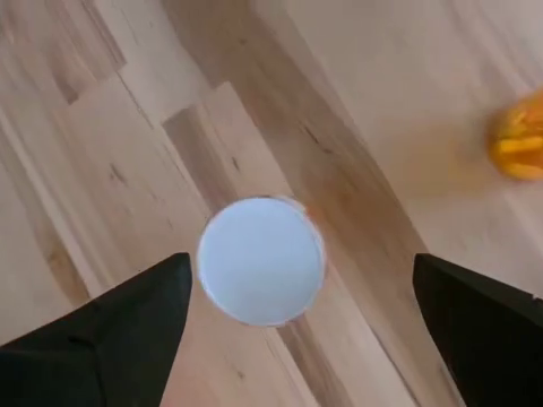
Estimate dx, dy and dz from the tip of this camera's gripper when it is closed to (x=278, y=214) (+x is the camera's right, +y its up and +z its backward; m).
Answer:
(-0.008, 0.015, -0.016)

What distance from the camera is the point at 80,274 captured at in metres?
0.21

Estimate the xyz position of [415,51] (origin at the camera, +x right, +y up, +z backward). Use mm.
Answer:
(71, 75, -180)

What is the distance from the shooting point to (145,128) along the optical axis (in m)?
0.20

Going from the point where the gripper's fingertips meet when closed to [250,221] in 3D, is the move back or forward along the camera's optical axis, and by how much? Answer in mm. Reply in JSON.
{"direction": "forward", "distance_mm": 18}

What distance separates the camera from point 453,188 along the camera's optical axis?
179 mm

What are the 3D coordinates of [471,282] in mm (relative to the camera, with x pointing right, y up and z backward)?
(46, -18, -83)

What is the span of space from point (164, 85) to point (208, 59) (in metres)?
0.03

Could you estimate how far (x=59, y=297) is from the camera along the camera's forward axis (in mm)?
216

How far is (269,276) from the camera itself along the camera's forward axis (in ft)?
0.42

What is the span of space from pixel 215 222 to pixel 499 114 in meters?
0.14

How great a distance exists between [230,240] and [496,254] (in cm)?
13.2

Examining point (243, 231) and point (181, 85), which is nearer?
point (243, 231)

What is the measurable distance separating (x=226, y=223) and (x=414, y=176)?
0.10 m

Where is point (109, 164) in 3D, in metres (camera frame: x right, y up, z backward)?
(-0.092, 0.022, -0.208)

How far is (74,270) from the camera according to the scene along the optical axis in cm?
21.4

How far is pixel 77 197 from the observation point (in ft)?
0.70

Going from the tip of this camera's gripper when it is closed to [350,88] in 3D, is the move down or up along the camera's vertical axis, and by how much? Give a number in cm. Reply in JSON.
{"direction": "up", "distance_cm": 7.7}

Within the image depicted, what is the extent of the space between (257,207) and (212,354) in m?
0.11

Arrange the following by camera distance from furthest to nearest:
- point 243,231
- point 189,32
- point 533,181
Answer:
point 189,32, point 533,181, point 243,231

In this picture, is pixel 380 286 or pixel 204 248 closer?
pixel 204 248

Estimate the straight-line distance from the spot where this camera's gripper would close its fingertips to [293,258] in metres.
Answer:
0.02

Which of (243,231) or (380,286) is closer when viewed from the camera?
(243,231)

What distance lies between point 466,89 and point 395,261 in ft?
0.30

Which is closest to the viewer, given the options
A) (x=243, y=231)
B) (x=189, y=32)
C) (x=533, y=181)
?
(x=243, y=231)

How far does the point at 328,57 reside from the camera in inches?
7.34

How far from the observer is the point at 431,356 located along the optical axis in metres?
0.18
